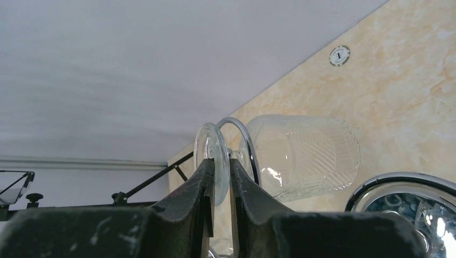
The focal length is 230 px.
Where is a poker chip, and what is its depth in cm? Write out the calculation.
Pixel: (339, 55)
Opposite edges: (333, 49), (345, 62)
Size in pixels = √((345 − 333)² + (62 − 49)²) = 18 px
Real size ≈ 3.6 cm
Depth = focal length × real size ÷ size in pixels = 230 × 3.6 ÷ 18 = 46.0 cm
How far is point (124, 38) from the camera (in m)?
0.390
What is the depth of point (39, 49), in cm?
37.9
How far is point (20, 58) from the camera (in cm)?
39.0
